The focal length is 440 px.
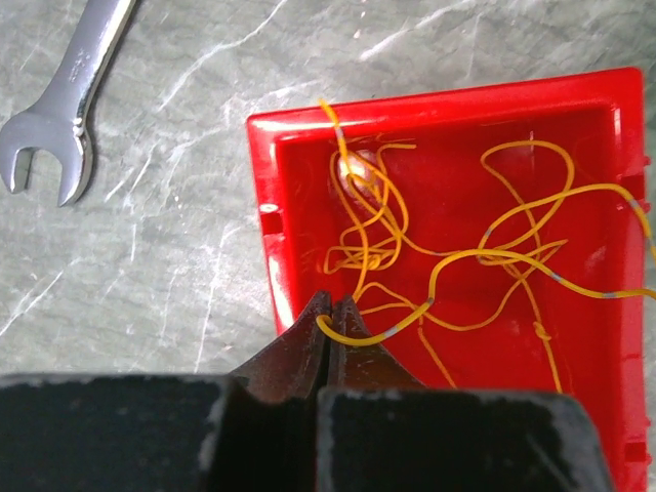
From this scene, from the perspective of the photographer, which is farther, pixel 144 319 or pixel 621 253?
pixel 144 319

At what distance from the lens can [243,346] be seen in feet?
0.793

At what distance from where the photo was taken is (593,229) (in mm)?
143

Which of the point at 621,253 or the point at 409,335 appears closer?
the point at 621,253

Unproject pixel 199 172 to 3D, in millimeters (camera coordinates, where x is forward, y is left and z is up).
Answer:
(228, 65, 37)

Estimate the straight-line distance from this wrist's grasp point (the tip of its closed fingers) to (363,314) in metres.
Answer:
0.075

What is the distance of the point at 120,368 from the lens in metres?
0.255

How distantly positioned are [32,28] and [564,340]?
0.290 metres

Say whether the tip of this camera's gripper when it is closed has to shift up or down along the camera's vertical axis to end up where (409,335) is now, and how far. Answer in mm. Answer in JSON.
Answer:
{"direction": "down", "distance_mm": 27}

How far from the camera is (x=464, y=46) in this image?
198 millimetres

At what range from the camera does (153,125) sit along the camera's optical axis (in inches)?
8.95

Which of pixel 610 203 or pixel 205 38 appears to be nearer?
pixel 610 203

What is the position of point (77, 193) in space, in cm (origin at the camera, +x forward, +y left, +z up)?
(23.3, 12.8, 2.7)

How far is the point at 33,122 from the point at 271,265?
166 mm

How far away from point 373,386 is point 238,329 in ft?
0.581

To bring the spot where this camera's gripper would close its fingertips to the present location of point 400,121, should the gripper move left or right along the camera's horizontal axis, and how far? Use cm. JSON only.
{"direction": "right", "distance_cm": 1.9}

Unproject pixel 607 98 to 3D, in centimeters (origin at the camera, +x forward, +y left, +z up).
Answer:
(12.3, -8.1, 4.3)

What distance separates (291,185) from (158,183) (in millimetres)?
113

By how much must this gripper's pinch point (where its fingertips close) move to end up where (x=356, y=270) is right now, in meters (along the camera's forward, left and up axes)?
(0.062, -0.011, 0.007)

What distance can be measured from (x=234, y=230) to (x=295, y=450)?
187mm

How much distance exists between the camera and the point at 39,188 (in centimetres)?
24.3

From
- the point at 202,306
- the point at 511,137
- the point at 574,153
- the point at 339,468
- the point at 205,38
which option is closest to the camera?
the point at 339,468

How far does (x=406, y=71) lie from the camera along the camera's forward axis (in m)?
0.204

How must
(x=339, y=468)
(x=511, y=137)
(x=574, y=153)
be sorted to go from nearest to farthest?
(x=339, y=468) < (x=574, y=153) < (x=511, y=137)

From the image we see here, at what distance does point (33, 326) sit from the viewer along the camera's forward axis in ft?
0.850

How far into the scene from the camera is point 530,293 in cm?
20.6

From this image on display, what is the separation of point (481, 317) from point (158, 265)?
170 mm
